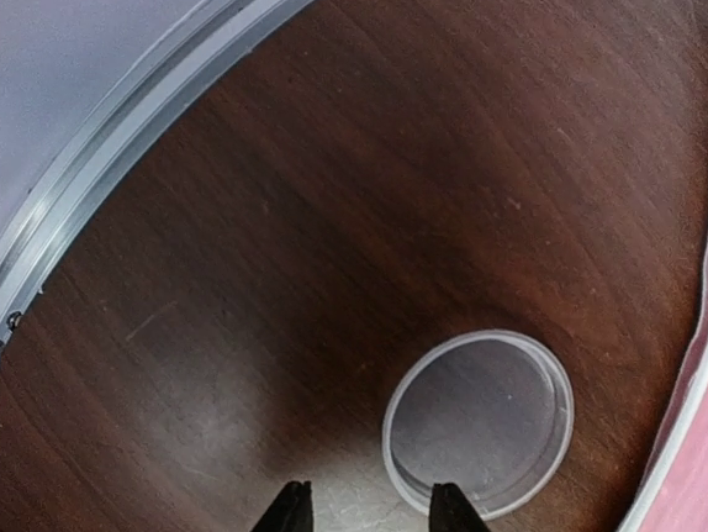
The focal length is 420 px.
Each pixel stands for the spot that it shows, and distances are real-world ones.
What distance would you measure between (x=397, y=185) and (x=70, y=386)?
5.10 inches

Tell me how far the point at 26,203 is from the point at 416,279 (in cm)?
13.9

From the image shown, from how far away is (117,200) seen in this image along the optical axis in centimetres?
12.0

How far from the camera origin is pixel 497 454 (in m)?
0.13

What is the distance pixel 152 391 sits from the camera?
0.389 ft

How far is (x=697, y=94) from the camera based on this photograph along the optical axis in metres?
0.14

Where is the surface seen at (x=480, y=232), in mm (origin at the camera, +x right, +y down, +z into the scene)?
(40, -11, 128)

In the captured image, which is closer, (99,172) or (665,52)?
(99,172)

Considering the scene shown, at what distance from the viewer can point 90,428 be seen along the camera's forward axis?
11.6 centimetres

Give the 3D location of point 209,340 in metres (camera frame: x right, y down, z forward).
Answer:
(-0.045, 0.022, 0.121)

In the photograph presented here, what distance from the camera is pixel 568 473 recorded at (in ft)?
0.42

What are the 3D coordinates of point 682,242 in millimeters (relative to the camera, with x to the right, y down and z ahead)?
(137, -12, 135)

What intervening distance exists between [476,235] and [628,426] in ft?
0.33

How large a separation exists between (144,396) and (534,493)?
0.461 feet

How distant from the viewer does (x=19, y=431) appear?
113 millimetres

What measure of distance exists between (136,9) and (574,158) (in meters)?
0.17

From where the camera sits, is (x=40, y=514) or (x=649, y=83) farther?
(x=649, y=83)

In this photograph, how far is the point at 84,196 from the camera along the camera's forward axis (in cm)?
11.9

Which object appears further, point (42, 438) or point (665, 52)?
point (665, 52)

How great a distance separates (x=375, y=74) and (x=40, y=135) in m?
0.12

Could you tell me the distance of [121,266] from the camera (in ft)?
0.39
